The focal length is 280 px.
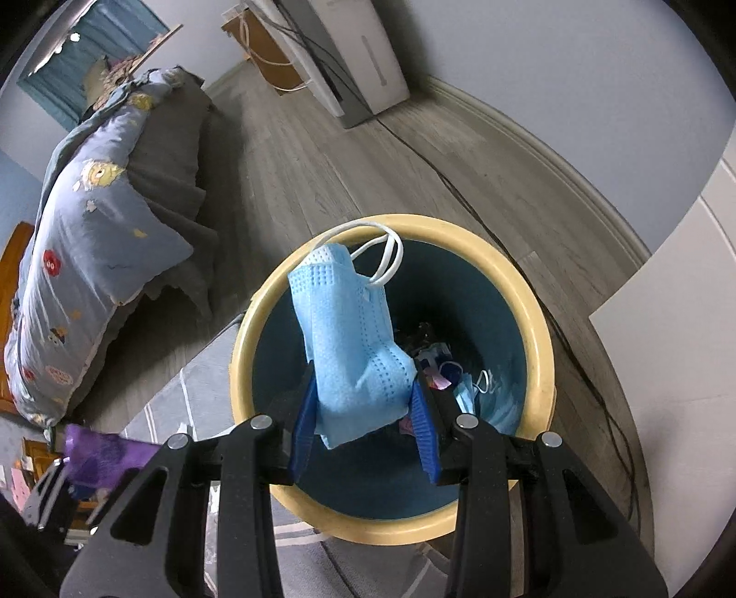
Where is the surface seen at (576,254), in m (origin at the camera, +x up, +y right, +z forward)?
(0.084, 0.375, 0.392)

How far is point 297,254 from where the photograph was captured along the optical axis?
0.813ft

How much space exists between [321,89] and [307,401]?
0.81 meters

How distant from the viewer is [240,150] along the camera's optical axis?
3.131 ft

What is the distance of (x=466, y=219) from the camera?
0.50 metres

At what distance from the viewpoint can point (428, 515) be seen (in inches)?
5.81

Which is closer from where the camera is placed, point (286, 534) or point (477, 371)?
point (286, 534)

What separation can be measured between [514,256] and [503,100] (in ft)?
1.09

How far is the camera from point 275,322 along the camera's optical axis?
0.854 ft

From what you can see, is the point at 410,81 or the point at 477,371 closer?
the point at 477,371

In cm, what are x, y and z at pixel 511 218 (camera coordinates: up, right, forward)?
(15.4, 27.4, 46.0)

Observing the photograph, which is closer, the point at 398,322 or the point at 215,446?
the point at 215,446

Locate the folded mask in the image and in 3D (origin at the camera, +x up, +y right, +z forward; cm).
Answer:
[349,349], at (-1.8, -0.6, 10.3)

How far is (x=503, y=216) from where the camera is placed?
46.9cm

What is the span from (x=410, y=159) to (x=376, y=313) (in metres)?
0.59

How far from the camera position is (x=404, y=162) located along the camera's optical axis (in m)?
0.60

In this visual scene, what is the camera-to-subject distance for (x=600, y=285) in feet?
1.18

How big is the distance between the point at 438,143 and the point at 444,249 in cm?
51.2

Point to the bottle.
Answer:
(106, 452)
